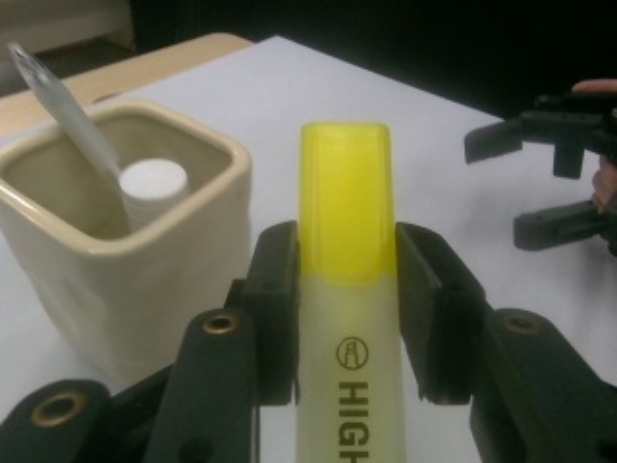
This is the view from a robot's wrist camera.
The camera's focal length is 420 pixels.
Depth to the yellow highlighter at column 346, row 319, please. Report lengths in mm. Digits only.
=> 81
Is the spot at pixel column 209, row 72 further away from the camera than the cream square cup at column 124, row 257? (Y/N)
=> Y.
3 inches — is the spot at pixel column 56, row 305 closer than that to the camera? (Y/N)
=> N.
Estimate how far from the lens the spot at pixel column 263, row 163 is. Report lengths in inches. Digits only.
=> 13.9
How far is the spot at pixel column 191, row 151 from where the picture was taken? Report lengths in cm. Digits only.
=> 19.1
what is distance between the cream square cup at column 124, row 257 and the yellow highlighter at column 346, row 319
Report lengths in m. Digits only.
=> 0.083
